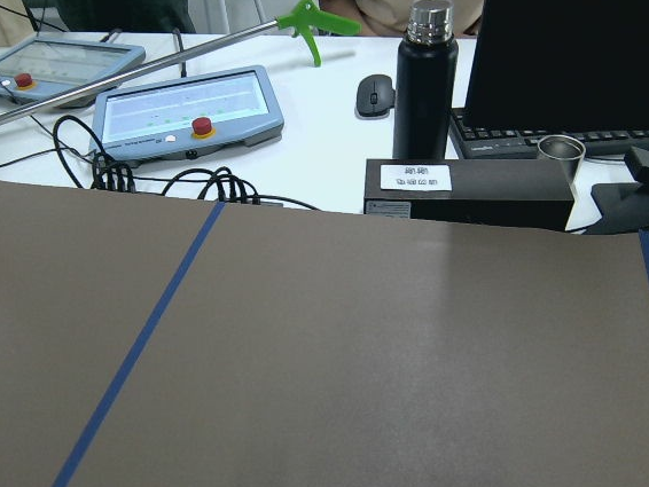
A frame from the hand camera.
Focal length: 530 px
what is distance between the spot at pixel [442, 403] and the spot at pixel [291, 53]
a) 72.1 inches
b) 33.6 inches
b) 33.6 inches
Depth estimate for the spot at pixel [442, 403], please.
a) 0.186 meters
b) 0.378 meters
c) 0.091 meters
b) 0.378 meters
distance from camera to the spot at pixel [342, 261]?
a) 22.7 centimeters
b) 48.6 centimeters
b) 48.6 centimeters
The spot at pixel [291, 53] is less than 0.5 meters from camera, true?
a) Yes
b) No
b) No
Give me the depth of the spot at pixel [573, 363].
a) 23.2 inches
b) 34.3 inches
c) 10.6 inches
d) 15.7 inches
d) 15.7 inches
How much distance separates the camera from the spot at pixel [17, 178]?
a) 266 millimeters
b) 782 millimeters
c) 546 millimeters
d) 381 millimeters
b) 782 millimeters
